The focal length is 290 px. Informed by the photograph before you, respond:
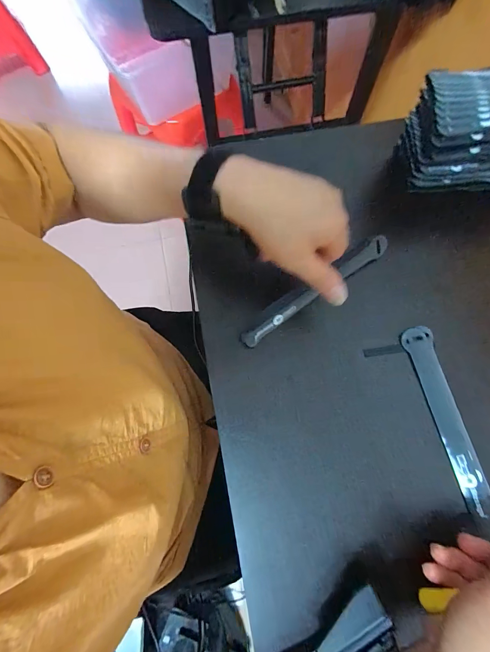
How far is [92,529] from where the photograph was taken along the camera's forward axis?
19.5 centimetres

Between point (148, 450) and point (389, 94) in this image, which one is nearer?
point (148, 450)

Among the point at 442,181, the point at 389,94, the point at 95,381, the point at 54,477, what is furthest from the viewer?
the point at 389,94

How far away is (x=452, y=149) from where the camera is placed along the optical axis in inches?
11.84

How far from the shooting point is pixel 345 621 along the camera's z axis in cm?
23.4

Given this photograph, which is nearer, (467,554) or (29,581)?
(29,581)

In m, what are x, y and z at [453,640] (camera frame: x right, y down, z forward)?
(0.145, 0.218, 0.196)

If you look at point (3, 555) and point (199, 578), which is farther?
point (199, 578)

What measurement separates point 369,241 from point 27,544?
37.8cm

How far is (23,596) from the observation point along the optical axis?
0.166m

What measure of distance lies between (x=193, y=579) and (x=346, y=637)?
0.856 feet

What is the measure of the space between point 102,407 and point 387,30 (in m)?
0.753

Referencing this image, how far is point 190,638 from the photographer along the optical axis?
521 mm

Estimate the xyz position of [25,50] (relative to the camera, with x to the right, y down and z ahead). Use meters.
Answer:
(-0.960, -1.212, 1.339)

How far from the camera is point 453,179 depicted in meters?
0.345

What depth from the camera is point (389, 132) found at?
15.32 inches

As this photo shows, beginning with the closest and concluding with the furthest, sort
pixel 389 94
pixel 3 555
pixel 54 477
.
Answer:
pixel 3 555 < pixel 54 477 < pixel 389 94

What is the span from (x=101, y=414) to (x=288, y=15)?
0.637 m

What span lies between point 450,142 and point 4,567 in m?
0.480

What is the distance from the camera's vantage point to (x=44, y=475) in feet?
0.638

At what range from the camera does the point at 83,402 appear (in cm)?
22.5

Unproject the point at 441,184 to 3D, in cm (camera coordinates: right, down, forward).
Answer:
(24.6, -17.7, 35.3)

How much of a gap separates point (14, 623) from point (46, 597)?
0.054ft
